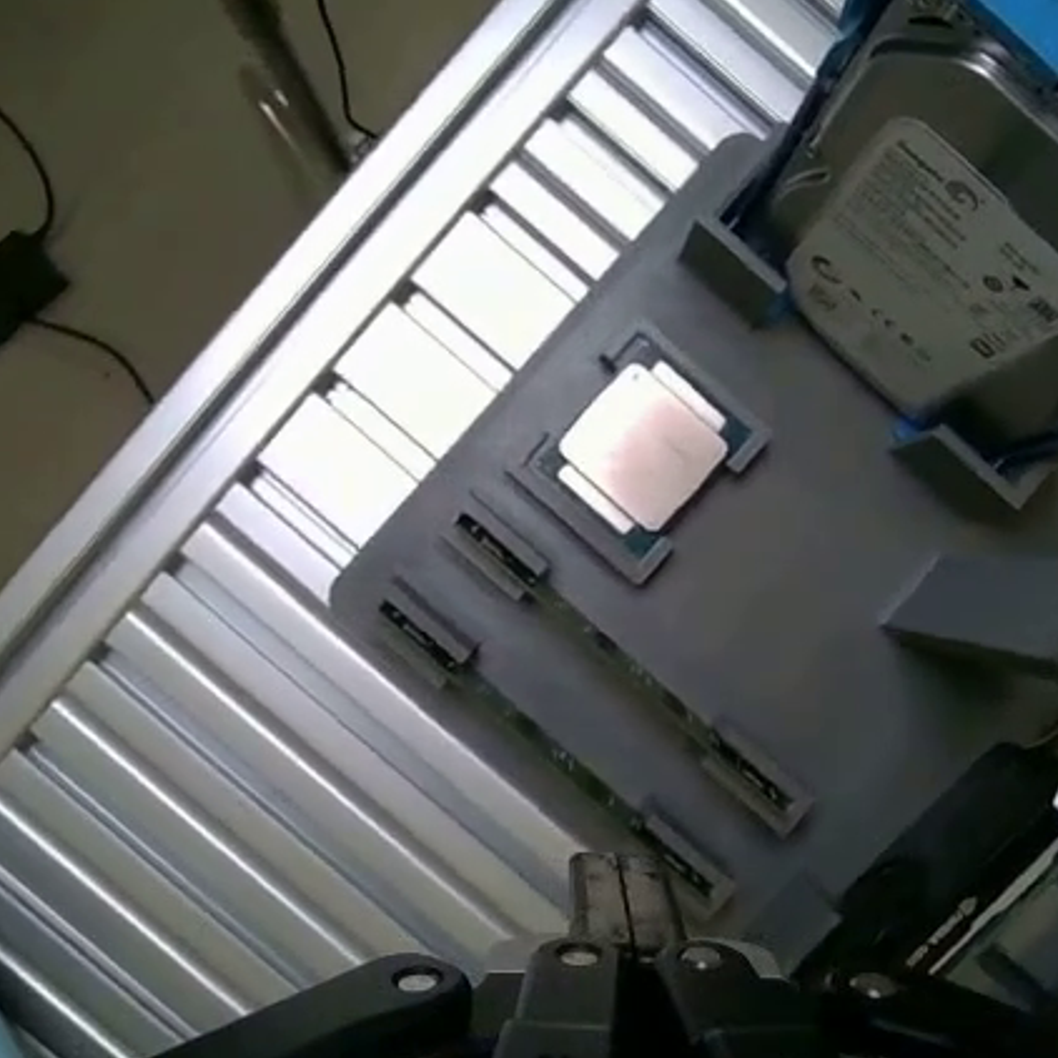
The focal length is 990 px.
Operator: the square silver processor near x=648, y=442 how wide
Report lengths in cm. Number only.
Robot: 4.2
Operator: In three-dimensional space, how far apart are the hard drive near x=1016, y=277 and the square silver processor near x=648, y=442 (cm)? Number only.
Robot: 11.9
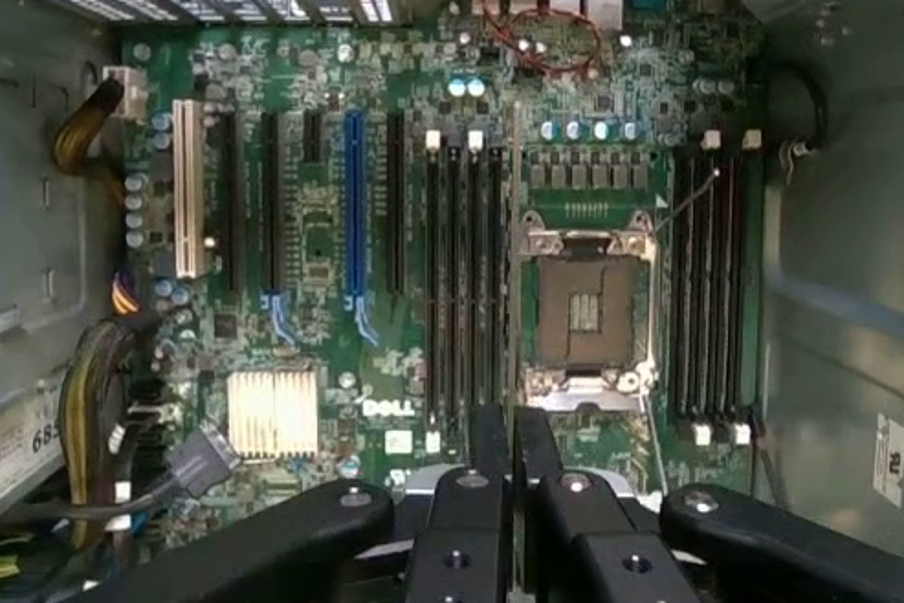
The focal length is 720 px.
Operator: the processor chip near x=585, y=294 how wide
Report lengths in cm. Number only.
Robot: 4.8
